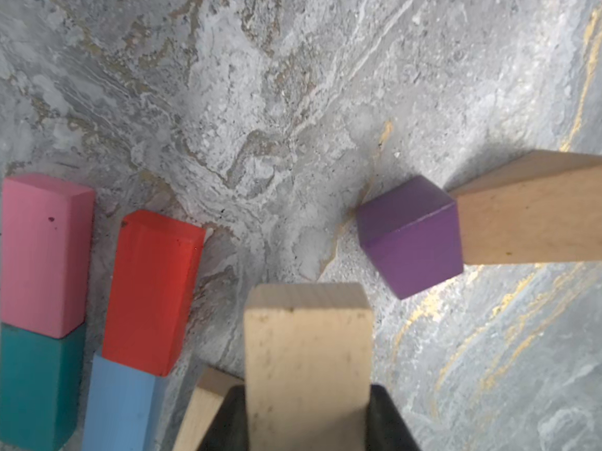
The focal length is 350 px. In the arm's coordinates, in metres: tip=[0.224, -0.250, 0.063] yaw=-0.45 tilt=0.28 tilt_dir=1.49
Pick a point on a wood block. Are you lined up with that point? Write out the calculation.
Wood block: pixel (308, 341)
Going straight down, the gripper lands at: (311, 406)
Gap right in the image ~ 0.000 m
Gap up in the image ~ 0.025 m
Image right, in the arm's axes = (cos(yaw), sin(yaw)) = (cos(-0.45), sin(-0.45)) = (0.900, -0.435)
Image up, in the arm's axes = (-sin(yaw), cos(yaw)) = (0.435, 0.900)
Move = gap right * image right + gap up * image up = 0.000 * (0.900, -0.435) + 0.025 * (0.435, 0.900) = (0.011, 0.023) m
New position = tip + move = (0.224, -0.250) + (0.011, 0.023) = (0.235, -0.227) m
Distance to move = sqrt(0.011**2 + 0.023**2) = 0.025 m
Lined up (within 0.02 m)? 0.025 >= 0.02, so no
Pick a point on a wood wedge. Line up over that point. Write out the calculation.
Wood wedge: pixel (548, 211)
Going straight down, the gripper lands at: (311, 406)
Gap right in the image ~ 0.070 m
Gap up in the image ~ 0.046 m
Image right, in the arm's axes = (cos(yaw), sin(yaw)) = (cos(-0.45), sin(-0.45)) = (0.900, -0.435)
Image up, in the arm's axes = (-sin(yaw), cos(yaw)) = (0.435, 0.900)
Move = gap right * image right + gap up * image up = 0.070 * (0.900, -0.435) + 0.046 * (0.435, 0.900) = (0.083, 0.011) m
New position = tip + move = (0.224, -0.250) + (0.083, 0.011) = (0.307, -0.239) m
Distance to move = sqrt(0.083**2 + 0.011**2) = 0.084 m
Lined up to begin with (within 0.02 m)? 0.084 >= 0.02, so no
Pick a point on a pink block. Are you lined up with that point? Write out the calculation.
Pink block: pixel (43, 255)
Going straight down, the gripper lands at: (311, 406)
Gap right in the image ~ -0.111 m
Gap up in the image ~ 0.023 m
Image right, in the arm's axes = (cos(yaw), sin(yaw)) = (cos(-0.45), sin(-0.45)) = (0.900, -0.435)
Image up, in the arm's axes = (-sin(yaw), cos(yaw)) = (0.435, 0.900)
Move = gap right * image right + gap up * image up = -0.111 * (0.900, -0.435) + 0.023 * (0.435, 0.900) = (-0.090, 0.069) m
New position = tip + move = (0.224, -0.250) + (-0.090, 0.069) = (0.134, -0.181) m
Distance to move = sqrt((-0.090)**2 + 0.069**2) = 0.113 m
Lined up (within 0.02 m)? 0.113 >= 0.02, so no
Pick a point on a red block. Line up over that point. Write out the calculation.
Red block: pixel (151, 292)
Going straight down, the gripper lands at: (311, 406)
Gap right in the image ~ -0.067 m
Gap up in the image ~ 0.011 m
Image right, in the arm's axes = (cos(yaw), sin(yaw)) = (cos(-0.45), sin(-0.45)) = (0.900, -0.435)
Image up, in the arm's axes = (-sin(yaw), cos(yaw)) = (0.435, 0.900)
Move = gap right * image right + gap up * image up = -0.067 * (0.900, -0.435) + 0.011 * (0.435, 0.900) = (-0.056, 0.039) m
New position = tip + move = (0.224, -0.250) + (-0.056, 0.039) = (0.168, -0.211) m
Distance to move = sqrt((-0.056)**2 + 0.039**2) = 0.068 m
Lined up to begin with (within 0.02 m)? 0.068 >= 0.02, so no
